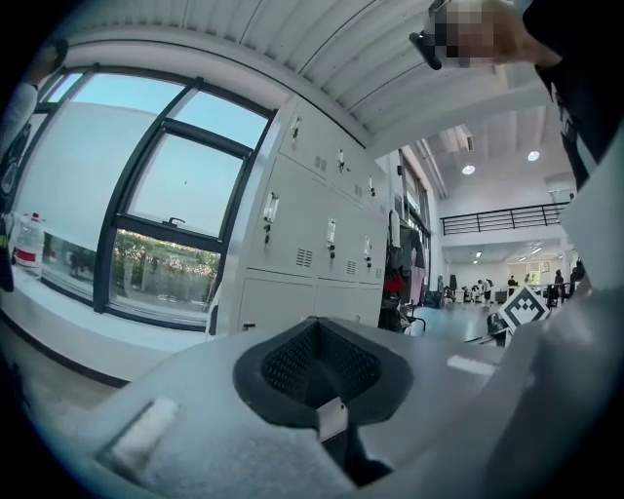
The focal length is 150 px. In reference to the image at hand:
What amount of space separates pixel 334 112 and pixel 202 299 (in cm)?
228.0

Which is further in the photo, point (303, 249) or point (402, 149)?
point (402, 149)

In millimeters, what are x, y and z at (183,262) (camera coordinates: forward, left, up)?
(850, 937, -129)

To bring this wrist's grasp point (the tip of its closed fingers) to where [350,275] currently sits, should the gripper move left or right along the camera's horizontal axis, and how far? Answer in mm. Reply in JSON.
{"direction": "right", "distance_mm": 171}

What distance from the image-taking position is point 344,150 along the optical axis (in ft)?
2.49

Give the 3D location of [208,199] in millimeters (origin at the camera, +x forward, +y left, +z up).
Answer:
(958, 812, 348)

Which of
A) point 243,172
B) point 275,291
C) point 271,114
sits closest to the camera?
point 275,291

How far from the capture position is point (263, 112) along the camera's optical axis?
1.22m

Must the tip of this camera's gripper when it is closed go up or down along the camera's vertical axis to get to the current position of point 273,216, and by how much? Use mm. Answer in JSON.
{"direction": "up", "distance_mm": 149}

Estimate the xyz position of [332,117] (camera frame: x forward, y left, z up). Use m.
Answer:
(1.376, -0.211, 1.466)

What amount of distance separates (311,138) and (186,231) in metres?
1.01

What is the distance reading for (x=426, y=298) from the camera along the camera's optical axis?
12.472ft

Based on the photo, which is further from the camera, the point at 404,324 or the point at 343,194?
the point at 404,324

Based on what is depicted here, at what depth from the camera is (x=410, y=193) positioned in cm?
382.8

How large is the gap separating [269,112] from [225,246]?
149.4 cm

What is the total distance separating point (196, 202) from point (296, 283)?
1.01m

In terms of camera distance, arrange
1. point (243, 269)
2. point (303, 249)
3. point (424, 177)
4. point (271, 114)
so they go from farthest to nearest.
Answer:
point (424, 177), point (271, 114), point (303, 249), point (243, 269)

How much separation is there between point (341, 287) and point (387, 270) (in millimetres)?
1026

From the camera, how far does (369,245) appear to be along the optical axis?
0.83 m

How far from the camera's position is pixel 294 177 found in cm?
54.8

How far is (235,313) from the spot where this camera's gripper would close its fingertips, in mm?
405

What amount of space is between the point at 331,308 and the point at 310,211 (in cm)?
43.3

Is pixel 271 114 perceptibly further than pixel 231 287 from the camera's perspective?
Yes

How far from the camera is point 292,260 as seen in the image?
0.53 meters

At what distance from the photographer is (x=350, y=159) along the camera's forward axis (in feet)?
2.59

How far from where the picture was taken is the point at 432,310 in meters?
3.45

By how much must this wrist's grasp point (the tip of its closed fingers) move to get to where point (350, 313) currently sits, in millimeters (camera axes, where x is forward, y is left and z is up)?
(596, -176, -300)
